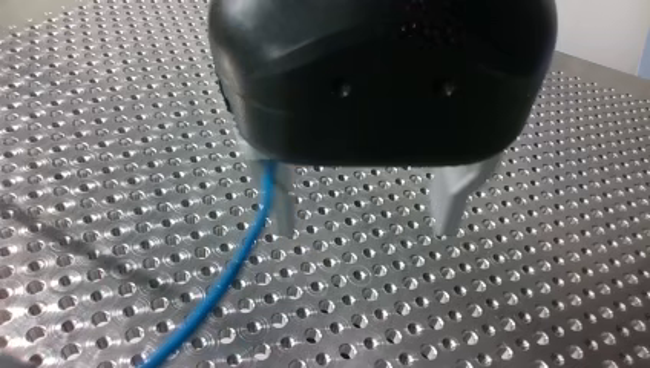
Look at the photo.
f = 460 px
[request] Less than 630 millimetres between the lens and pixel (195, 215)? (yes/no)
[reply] yes
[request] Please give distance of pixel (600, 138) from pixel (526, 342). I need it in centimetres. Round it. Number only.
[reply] 27
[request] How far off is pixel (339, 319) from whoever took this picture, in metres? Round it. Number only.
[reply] 0.26
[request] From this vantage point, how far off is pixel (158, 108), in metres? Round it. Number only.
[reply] 0.37
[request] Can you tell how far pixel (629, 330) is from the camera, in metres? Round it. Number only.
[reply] 0.29
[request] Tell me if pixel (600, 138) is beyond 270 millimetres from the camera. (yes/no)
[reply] yes
